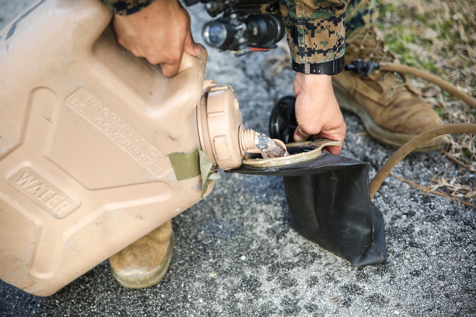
Question: Estimate how far from the lens the surface at (39, 203) is.
Answer: 55.1 cm.

Question: How far is the tan combat boot located at (383, 96) located from the olive green tape on can located at (193, 167)?
Answer: 37.7 cm.

Question: For this photo, is the tan combat boot located at (383, 96) or the olive green tape on can located at (193, 167) closer to the camera?
Answer: The olive green tape on can.

Question: From where this photo was taken, how far away is the surface at (31, 46)?
Answer: 49.8 cm.

Question: What's the camera's distance to the surface at (360, 176)?
Answer: 56.2 cm.

Question: Camera distance of the surface at (249, 100)?
Answer: 89.7 cm.

